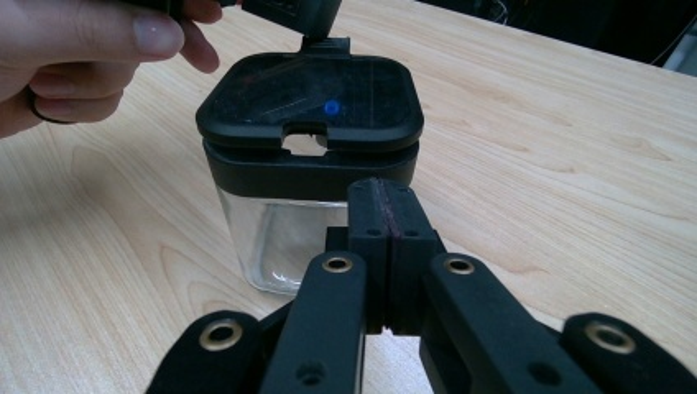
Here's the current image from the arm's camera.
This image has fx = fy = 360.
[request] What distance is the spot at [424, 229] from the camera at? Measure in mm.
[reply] around 82 mm
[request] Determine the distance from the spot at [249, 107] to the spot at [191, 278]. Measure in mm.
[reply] around 99 mm
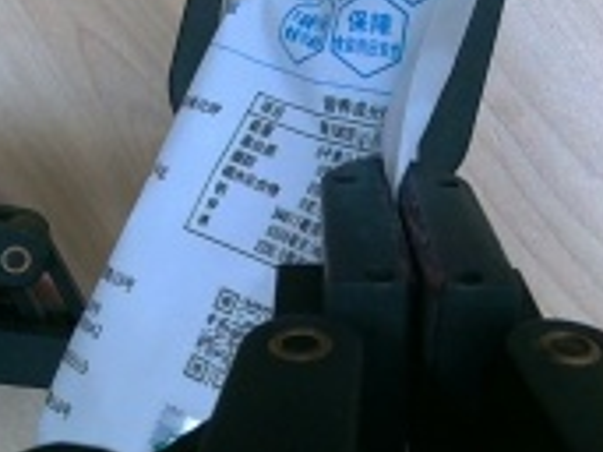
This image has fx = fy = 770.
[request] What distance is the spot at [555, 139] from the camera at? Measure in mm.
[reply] around 262 mm
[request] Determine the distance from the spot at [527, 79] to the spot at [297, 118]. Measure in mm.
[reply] around 152 mm
